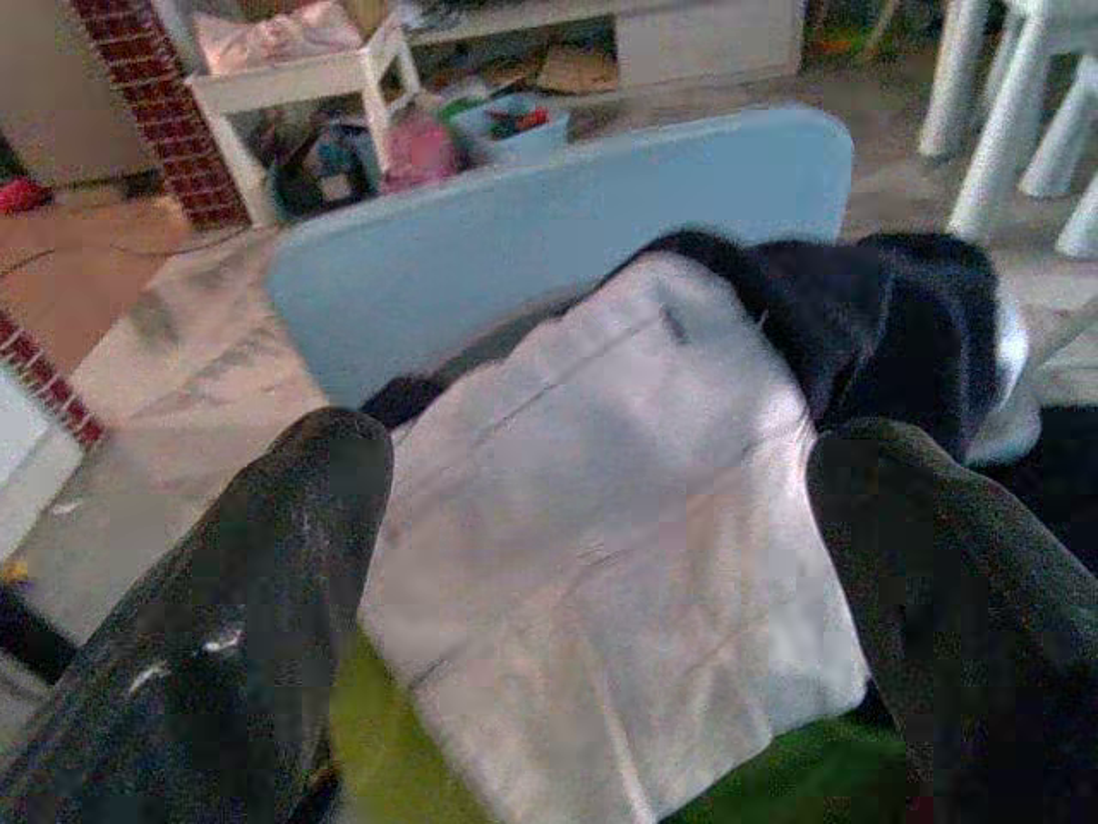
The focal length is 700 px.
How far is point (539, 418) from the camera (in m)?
0.194
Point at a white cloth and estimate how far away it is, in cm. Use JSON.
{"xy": [601, 515], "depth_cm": 18.2}
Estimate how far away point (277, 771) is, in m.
0.067
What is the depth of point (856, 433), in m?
0.095
